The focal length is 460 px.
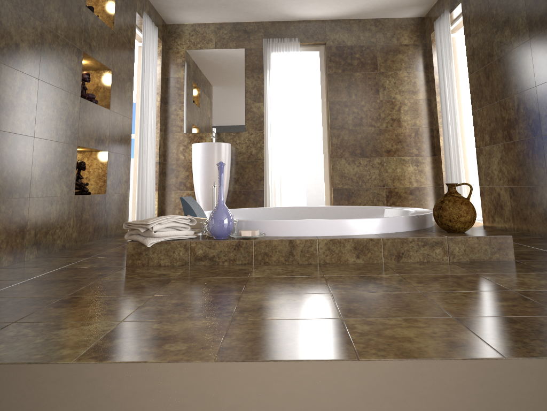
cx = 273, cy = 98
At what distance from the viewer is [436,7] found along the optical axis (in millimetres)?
5460

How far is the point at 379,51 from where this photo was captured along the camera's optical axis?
19.3ft

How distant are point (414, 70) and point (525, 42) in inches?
92.4

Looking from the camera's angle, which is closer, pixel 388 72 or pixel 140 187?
pixel 140 187

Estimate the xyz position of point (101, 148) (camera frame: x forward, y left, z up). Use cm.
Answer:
(380, 141, -41)

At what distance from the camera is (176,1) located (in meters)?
5.32

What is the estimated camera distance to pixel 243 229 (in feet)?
8.33

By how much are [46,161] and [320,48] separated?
386cm

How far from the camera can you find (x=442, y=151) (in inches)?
214

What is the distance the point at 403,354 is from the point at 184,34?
5317 mm

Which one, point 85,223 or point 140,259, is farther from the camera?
point 85,223

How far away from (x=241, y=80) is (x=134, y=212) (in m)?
2.03

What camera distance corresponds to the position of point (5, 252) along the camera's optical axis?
8.11 feet

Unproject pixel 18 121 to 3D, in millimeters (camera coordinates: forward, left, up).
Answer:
(2628, 1449, -126)

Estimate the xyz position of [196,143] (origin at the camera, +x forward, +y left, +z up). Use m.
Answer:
(5.33, 0.88, -0.51)

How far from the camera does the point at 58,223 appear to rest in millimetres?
3055

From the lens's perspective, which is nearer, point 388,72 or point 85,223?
point 85,223

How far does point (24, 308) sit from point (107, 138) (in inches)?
96.3

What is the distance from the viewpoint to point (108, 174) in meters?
3.93

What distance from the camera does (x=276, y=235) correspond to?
256cm

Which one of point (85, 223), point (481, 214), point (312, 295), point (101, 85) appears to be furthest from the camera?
point (481, 214)

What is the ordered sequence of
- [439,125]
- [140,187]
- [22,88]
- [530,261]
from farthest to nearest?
1. [439,125]
2. [140,187]
3. [22,88]
4. [530,261]

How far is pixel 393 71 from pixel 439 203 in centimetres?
342
